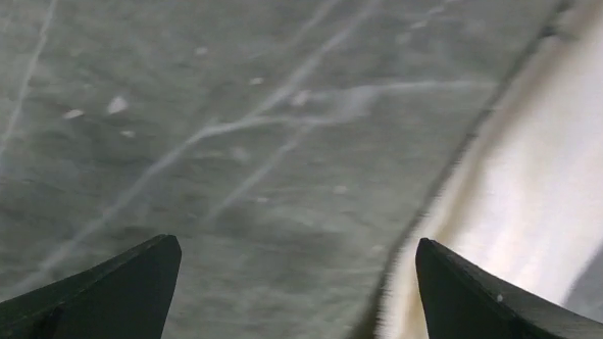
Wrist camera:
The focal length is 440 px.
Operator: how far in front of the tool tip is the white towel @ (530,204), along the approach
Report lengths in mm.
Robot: That'd be 71 millimetres.
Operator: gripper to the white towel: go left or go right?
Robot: Pretty sure it's right.
